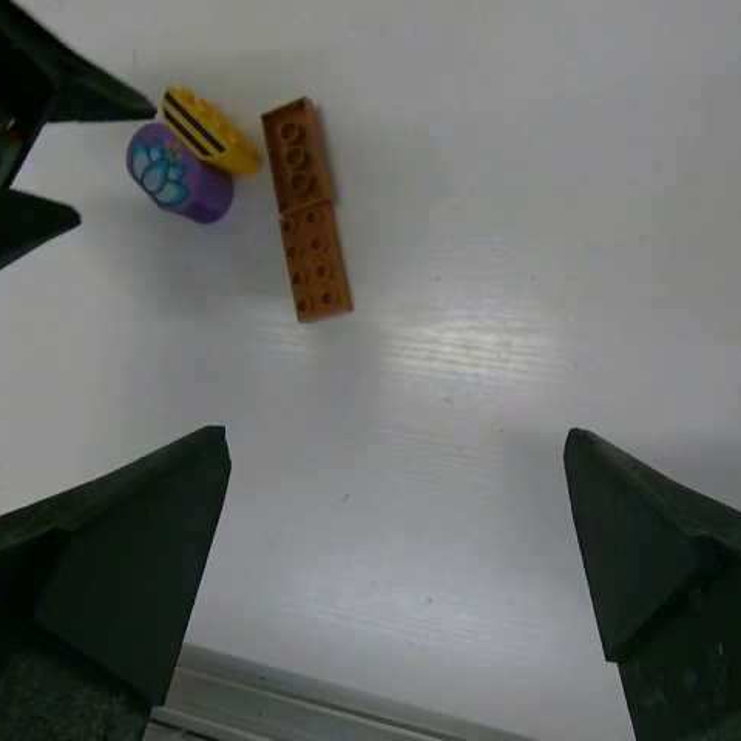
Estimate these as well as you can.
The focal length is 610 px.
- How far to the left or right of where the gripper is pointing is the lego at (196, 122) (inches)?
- Approximately 4.9 in to the left.
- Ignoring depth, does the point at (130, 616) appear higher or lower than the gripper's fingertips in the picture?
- In the picture, the point at (130, 616) appears lower than the gripper's fingertips.
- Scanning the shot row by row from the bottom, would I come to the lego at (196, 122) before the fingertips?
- No.
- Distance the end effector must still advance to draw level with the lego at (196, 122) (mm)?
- 252 mm along the approach axis.
